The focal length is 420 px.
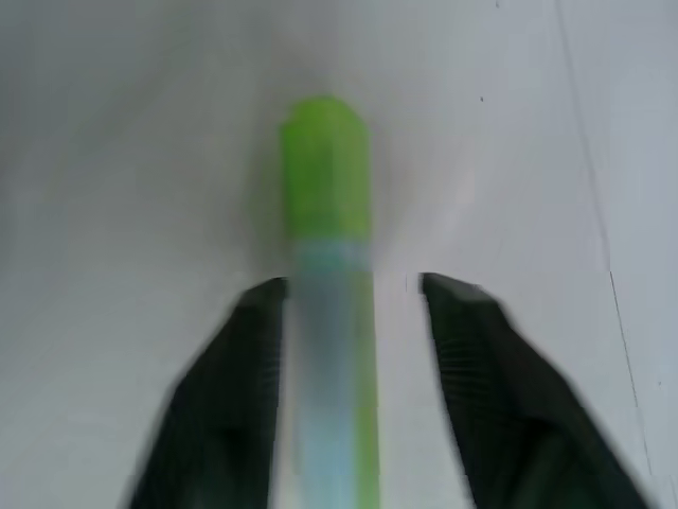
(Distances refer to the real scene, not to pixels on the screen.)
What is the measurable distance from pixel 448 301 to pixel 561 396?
26 mm

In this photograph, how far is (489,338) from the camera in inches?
2.71

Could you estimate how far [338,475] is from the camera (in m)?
0.10

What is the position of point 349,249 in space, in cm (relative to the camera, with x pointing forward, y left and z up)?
(9.9, -0.4, 0.1)

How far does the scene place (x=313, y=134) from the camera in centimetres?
9.6

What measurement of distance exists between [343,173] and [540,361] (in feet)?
0.18

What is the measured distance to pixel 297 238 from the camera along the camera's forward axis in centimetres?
9.6

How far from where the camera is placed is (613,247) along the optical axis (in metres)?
0.18

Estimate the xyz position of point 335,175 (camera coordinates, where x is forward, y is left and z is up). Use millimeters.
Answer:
(94, 0, 17)

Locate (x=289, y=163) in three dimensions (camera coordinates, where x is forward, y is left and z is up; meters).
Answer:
(0.099, 0.010, 0.021)

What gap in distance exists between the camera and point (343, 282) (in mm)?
100

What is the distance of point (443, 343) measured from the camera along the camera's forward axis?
0.08m

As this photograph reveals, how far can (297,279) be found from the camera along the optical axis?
0.10 metres

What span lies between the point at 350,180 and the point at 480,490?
0.07 m

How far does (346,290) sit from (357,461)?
42mm

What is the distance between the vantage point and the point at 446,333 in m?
0.08

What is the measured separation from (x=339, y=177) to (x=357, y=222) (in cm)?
1.1
